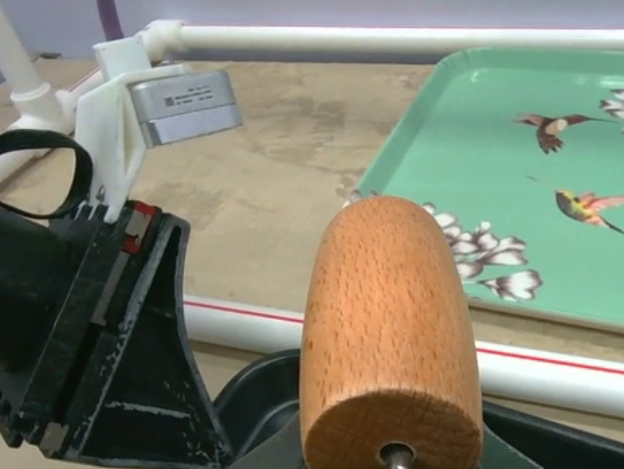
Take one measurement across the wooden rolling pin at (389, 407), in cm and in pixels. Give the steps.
Actual size ≈ 2.7 cm
Opposite edges: (301, 410), (481, 404)
Size in the image = sqrt((481 - 301)^2 + (410 - 404)^2) = 180 px
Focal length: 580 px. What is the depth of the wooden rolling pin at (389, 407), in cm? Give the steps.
Distance = focal length * actual size / size in the image = 580 * 2.7 / 180 = 8.7 cm
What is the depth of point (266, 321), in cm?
31.2
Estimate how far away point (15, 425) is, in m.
0.191
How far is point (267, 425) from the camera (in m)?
0.302
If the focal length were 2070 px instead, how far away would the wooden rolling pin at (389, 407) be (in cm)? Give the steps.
Distance = focal length * actual size / size in the image = 2070 * 2.7 / 180 = 31.1 cm
